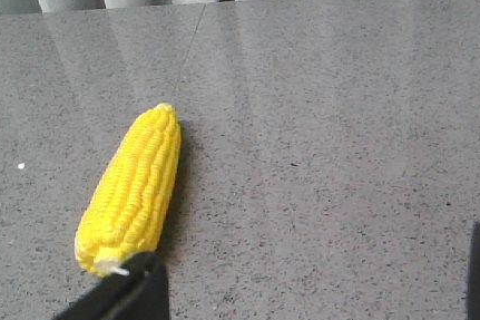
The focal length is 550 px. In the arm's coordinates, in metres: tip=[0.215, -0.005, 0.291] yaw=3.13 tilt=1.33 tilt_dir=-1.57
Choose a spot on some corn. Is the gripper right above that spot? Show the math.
Corn: pixel (121, 221)
Going straight down, the gripper lands: below the picture
Gap right in the picture ≈ -0.133 m
Gap up in the picture ≈ 0.171 m
Picture right, in the arm's axes = (cos(yaw), sin(yaw)) = (cos(3.13), sin(3.13)) = (-1.000, 0.012)
Picture up, in the arm's axes = (-sin(yaw), cos(yaw)) = (-0.012, -1.000)
Move = gap right × picture right + gap up × picture up = -0.133 × (-1.000, 0.012) + 0.171 × (-0.012, -1.000) = (0.131, -0.173) m
Target = tip + move = (0.215, -0.005) + (0.131, -0.173) = (0.346, -0.178) m
Length of the move = √(0.131² + (-0.173)²) = 0.217 m
Lined up (within 0.02 m)? 0.217 ≥ 0.02, so no
